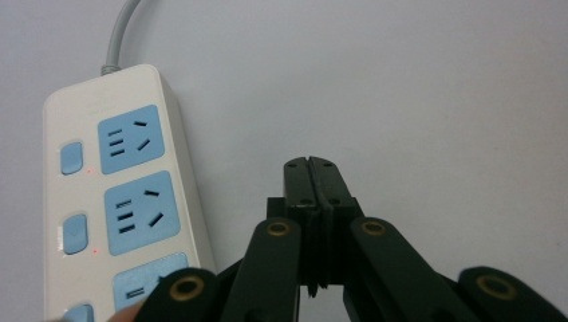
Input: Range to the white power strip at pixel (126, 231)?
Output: Approximately 13.6 cm.
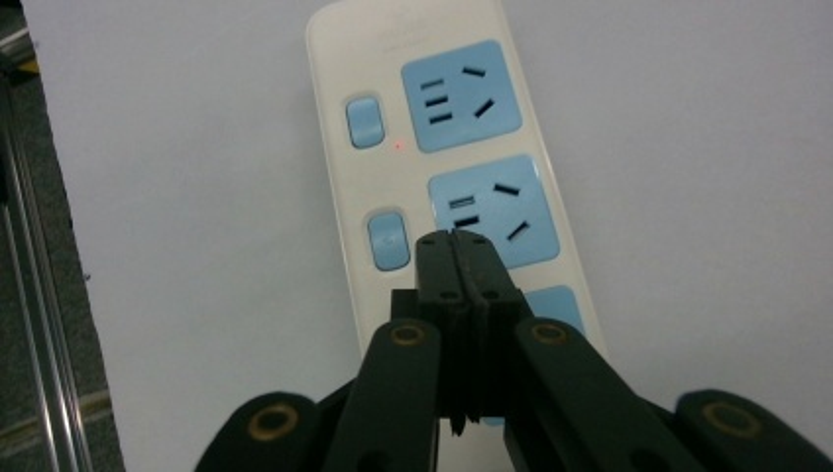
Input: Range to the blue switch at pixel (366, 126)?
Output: Approximately 14.3 cm.
